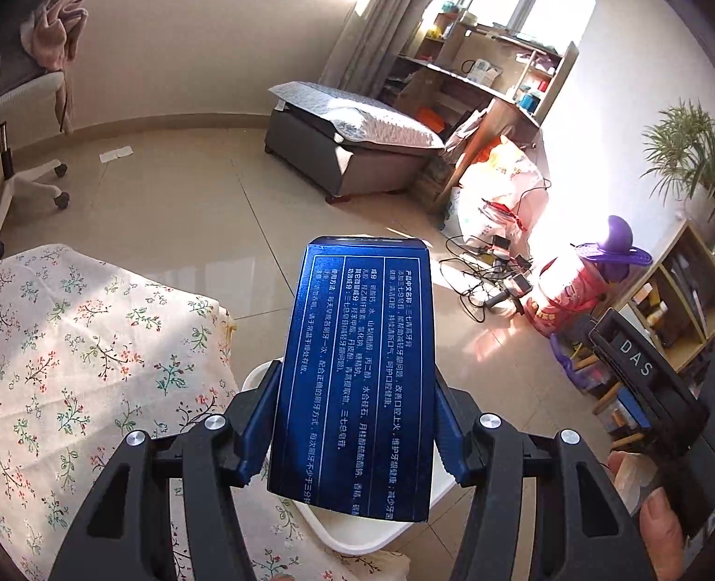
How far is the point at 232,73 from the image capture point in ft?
3.744

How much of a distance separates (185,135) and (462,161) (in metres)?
1.420

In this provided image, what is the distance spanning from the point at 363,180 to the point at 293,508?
3.605 ft

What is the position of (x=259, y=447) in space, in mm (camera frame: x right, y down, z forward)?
(-31, 49, 76)

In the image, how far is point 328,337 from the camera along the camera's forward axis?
0.104m

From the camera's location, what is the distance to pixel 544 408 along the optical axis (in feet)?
2.444

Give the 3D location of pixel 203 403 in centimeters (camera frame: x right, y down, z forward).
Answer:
(-13.9, 10.2, 21.7)

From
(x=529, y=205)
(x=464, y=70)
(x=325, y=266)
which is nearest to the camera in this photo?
(x=325, y=266)

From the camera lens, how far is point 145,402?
194 millimetres

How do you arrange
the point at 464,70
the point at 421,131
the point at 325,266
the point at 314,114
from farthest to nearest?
the point at 464,70 → the point at 421,131 → the point at 314,114 → the point at 325,266

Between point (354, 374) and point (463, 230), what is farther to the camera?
point (463, 230)

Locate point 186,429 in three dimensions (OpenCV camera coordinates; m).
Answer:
(-0.148, 0.120, 0.194)

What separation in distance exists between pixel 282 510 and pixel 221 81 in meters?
1.799

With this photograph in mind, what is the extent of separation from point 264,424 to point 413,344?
0.193ft

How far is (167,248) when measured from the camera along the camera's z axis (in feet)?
2.171

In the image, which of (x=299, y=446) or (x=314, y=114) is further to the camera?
(x=314, y=114)

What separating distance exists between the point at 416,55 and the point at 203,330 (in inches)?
84.59

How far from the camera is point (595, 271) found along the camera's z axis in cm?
81.7

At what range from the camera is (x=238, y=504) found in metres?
0.170

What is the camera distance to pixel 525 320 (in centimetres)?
105.7

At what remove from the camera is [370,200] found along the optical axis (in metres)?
1.237

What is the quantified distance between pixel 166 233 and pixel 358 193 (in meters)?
0.758

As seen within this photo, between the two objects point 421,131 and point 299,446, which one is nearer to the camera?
point 299,446
